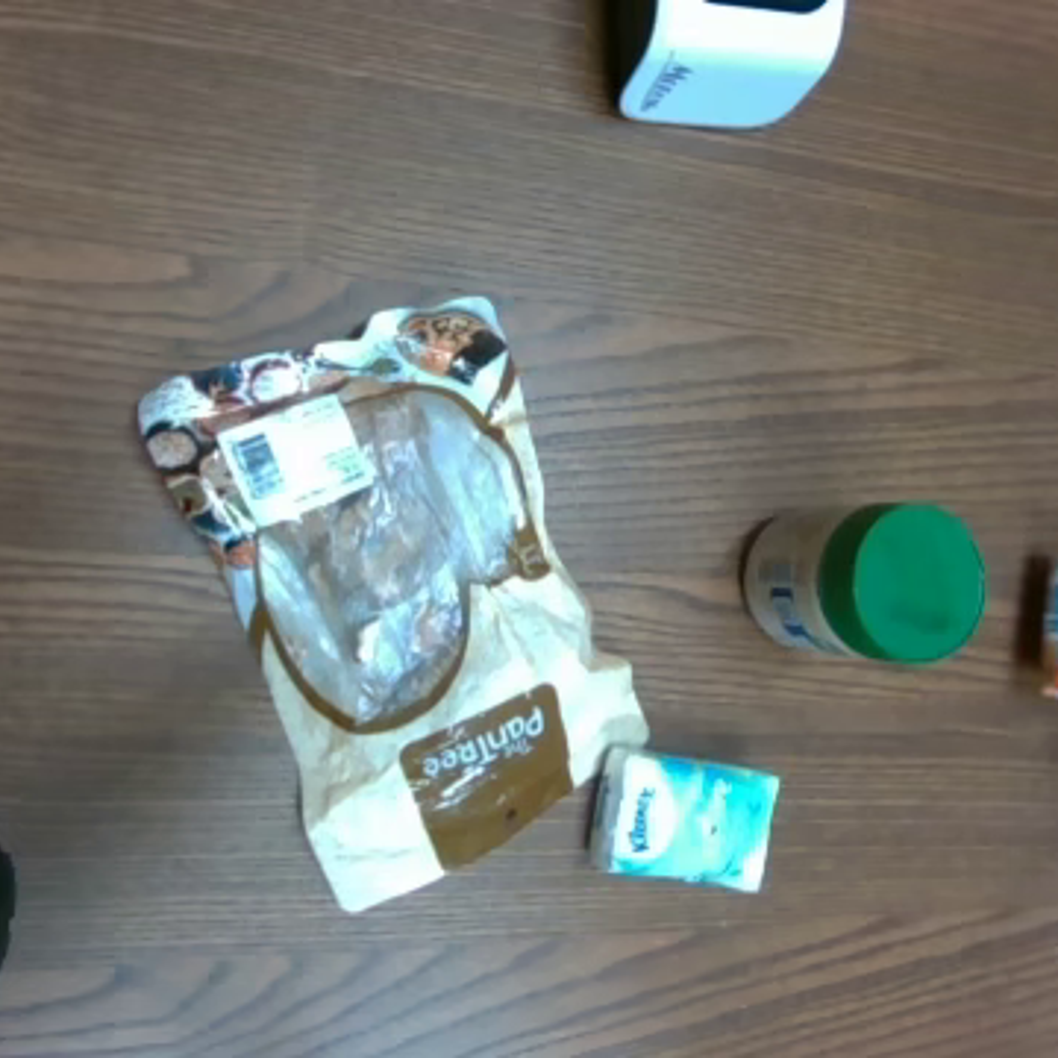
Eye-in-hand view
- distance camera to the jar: 15 inches
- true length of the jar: 4 inches
